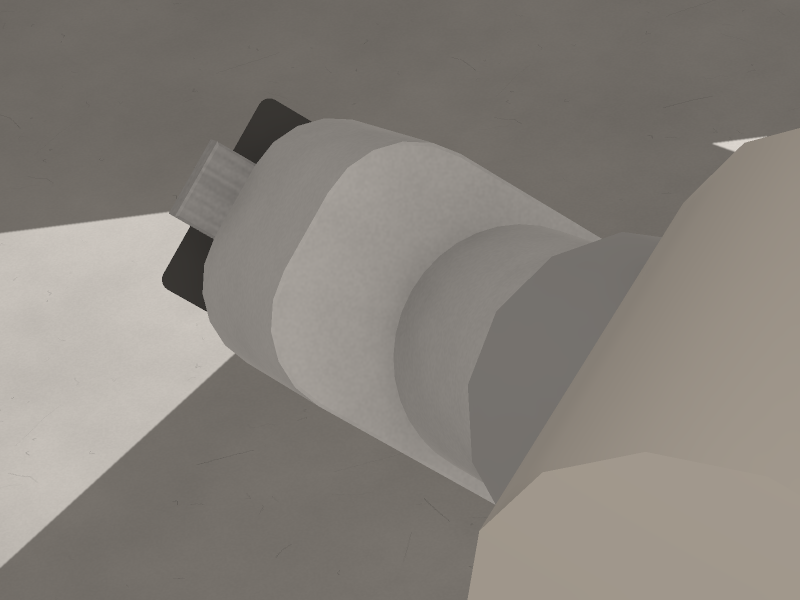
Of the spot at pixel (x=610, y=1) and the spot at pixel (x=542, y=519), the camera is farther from the spot at pixel (x=610, y=1).
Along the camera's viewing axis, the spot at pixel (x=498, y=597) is 43.3 cm out.
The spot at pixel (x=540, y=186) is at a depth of 97.5 cm.
